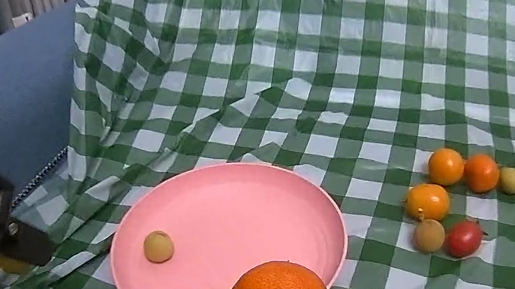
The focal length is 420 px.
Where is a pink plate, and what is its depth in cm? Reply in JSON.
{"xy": [231, 217], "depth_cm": 38.7}
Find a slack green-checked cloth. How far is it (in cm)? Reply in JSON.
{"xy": [334, 7], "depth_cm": 56.3}
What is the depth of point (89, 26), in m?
0.460
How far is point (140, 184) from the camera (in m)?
0.439
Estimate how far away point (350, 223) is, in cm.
38.3
